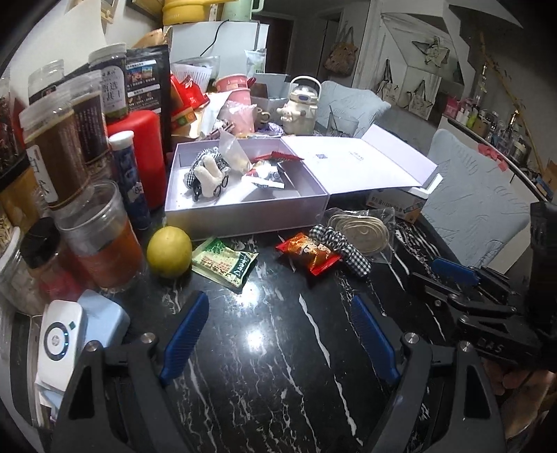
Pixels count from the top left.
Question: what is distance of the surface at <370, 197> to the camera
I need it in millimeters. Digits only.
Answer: 382

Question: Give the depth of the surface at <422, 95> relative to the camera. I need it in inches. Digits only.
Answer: 65

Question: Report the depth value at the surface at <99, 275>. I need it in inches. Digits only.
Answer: 7

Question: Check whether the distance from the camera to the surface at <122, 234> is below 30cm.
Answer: yes

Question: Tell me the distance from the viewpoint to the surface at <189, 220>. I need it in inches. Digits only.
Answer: 10

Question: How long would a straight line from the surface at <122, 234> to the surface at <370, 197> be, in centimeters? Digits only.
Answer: 40

